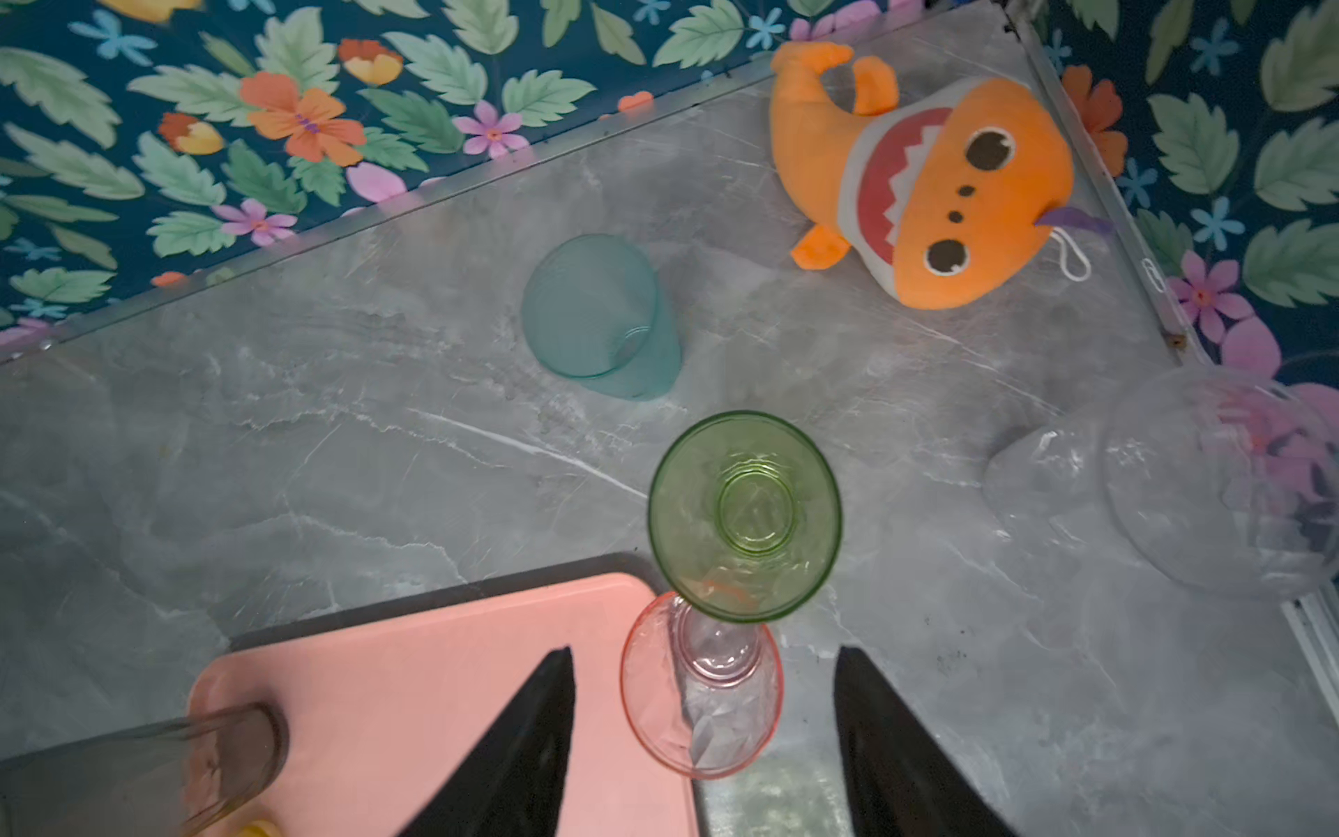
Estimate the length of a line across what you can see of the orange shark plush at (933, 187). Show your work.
Real size ≈ 18.0 cm
Endpoints: (773, 154), (1050, 212)
Apparent size = √((1050 - 773)² + (212 - 154)²) = 283 px
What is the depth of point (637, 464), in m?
0.36
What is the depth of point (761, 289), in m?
0.37
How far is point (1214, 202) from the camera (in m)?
0.32
